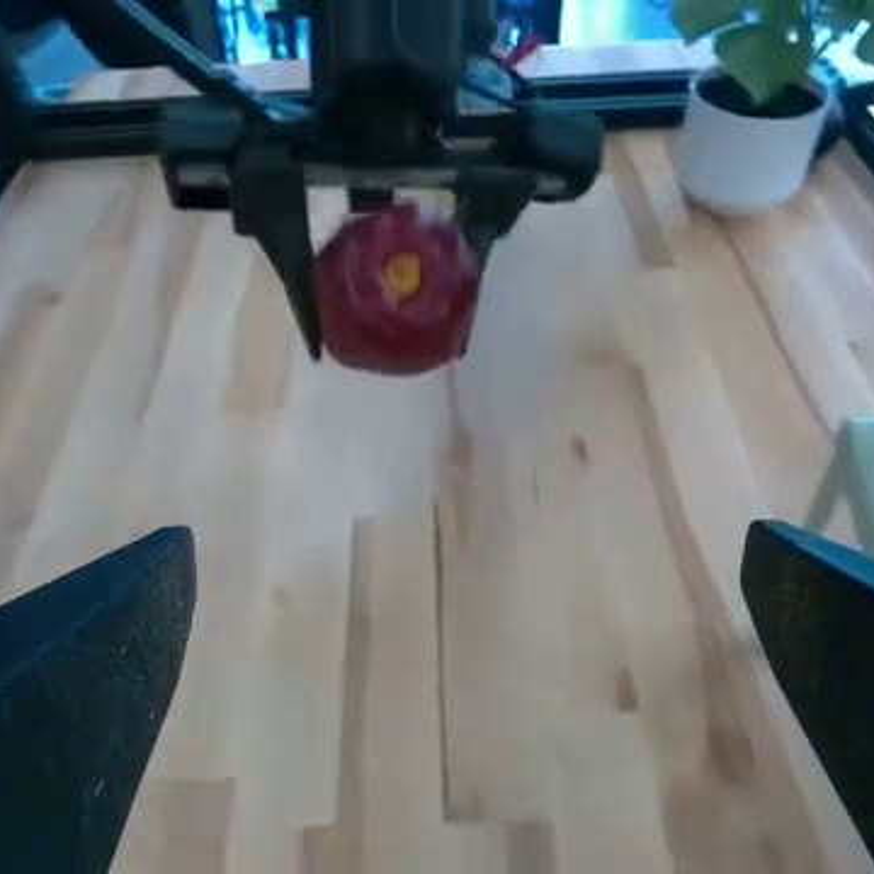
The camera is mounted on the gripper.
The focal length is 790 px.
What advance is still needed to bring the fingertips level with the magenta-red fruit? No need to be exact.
8 inches
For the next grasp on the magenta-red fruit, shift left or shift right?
left
